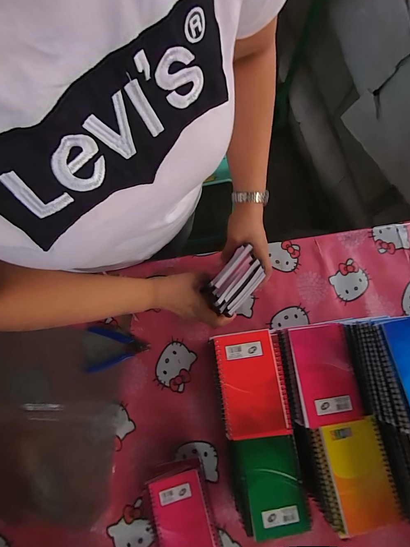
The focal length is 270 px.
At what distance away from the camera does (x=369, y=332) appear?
38.9 centimetres

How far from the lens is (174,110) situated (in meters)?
0.21

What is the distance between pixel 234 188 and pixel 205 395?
1.248ft

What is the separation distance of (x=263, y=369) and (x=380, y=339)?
15.8cm

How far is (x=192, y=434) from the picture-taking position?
1.670 feet

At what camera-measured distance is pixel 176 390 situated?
0.52 metres

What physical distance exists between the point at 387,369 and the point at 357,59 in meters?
1.02

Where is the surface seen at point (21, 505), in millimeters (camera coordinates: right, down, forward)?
(-322, 407, 486)

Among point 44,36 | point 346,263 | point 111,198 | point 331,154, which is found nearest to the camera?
point 44,36

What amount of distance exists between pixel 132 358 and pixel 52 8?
494mm

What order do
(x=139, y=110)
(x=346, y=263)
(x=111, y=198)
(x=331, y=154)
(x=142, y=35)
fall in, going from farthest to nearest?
(x=331, y=154) > (x=346, y=263) > (x=111, y=198) > (x=139, y=110) > (x=142, y=35)

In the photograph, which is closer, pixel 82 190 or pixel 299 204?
pixel 82 190

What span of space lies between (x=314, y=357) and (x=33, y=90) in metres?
0.42

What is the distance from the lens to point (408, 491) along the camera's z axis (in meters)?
0.37

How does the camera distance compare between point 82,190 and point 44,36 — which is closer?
point 44,36

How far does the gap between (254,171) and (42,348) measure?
0.53 metres

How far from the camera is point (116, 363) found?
525mm

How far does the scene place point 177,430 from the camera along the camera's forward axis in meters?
0.51

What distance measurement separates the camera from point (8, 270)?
309 mm

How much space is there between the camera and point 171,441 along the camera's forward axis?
0.51m

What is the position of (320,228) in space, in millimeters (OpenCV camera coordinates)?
(562, -218, 1335)

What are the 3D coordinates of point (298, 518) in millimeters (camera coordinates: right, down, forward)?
(130, 343, 392)

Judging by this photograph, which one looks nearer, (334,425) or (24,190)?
(24,190)
